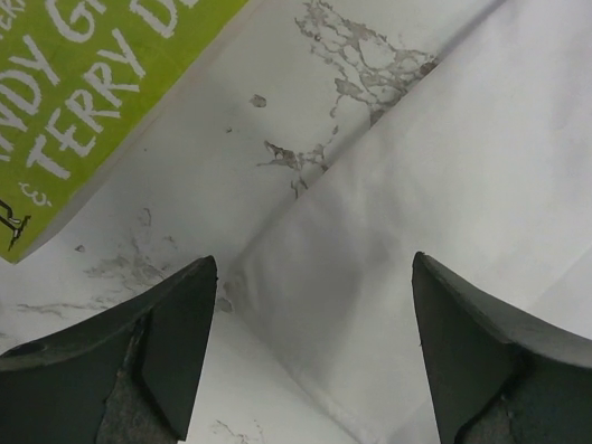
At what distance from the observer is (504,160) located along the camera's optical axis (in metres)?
0.152

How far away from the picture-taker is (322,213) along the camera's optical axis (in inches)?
6.08

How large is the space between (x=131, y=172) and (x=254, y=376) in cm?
9.0

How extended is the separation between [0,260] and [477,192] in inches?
6.63

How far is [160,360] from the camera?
97 mm

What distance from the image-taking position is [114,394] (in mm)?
77

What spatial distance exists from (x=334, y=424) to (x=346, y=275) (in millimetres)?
69

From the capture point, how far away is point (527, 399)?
6.6 centimetres

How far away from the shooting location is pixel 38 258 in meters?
0.155

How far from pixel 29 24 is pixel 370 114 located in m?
0.097

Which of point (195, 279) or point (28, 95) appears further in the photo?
point (195, 279)

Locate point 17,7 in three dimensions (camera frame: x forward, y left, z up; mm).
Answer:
(87, 55, 42)

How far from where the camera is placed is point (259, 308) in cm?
16.6

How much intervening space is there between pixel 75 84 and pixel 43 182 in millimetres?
23

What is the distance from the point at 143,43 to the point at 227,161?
0.200 ft

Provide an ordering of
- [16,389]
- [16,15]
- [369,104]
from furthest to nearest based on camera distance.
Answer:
[369,104], [16,15], [16,389]

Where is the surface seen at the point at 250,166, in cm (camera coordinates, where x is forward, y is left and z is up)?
(14.8, 1.5, 1.9)

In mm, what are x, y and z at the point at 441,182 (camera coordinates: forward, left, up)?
(153, -52, 14)

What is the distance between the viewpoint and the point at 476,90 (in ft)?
0.468

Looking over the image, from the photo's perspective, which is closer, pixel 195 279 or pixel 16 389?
pixel 16 389

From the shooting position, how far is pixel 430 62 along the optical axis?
140 millimetres

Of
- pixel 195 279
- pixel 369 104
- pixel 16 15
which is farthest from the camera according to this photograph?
pixel 369 104
